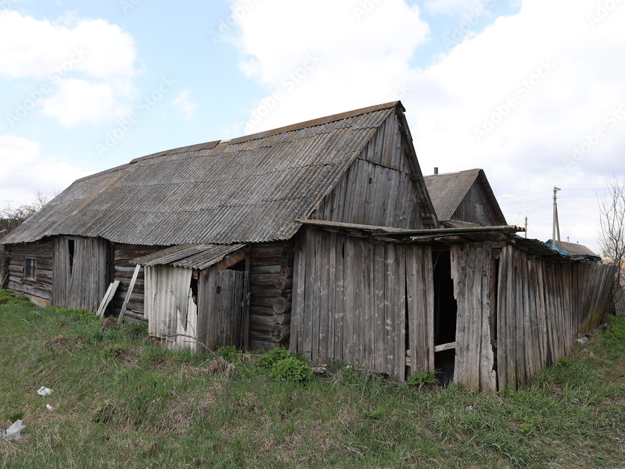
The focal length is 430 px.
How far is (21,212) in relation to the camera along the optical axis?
3094cm

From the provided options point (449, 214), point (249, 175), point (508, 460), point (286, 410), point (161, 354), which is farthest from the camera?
point (449, 214)

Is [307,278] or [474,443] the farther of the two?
[307,278]

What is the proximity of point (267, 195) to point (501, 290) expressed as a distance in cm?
553

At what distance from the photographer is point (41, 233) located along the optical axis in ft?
50.1

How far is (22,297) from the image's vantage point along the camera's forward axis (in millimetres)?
16603

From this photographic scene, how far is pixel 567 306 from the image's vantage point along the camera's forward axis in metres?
8.89

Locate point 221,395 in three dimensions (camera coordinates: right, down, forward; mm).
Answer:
(-1243, 2208, 5984)

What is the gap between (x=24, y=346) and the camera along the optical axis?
8848 mm

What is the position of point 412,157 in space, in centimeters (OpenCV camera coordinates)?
(269, -208, 1162)

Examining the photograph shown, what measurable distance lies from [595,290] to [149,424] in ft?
35.1

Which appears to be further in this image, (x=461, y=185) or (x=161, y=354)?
(x=461, y=185)

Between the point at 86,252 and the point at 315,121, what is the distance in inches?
310

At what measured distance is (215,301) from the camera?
8.10 metres

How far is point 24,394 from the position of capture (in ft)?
22.1

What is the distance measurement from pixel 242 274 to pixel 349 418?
4.08 metres

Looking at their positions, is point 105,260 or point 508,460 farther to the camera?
point 105,260

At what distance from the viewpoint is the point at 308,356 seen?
791 cm

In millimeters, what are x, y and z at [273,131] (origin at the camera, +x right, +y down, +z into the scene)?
(-1166, -3074, 12924)

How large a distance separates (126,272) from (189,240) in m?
3.12

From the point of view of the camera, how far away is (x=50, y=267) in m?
15.3

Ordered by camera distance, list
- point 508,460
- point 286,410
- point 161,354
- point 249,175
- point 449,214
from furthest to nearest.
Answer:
point 449,214, point 249,175, point 161,354, point 286,410, point 508,460

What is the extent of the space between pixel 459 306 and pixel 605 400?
2514 millimetres
